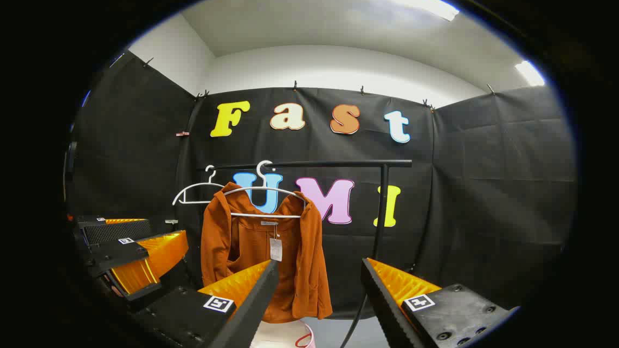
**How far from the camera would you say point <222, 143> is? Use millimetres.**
1079 mm

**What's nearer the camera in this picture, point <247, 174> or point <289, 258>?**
point <289, 258>

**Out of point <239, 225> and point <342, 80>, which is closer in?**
point <239, 225>

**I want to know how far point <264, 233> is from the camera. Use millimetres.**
546 mm

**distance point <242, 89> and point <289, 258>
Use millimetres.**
1398 mm

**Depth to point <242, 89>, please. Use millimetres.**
1196 mm

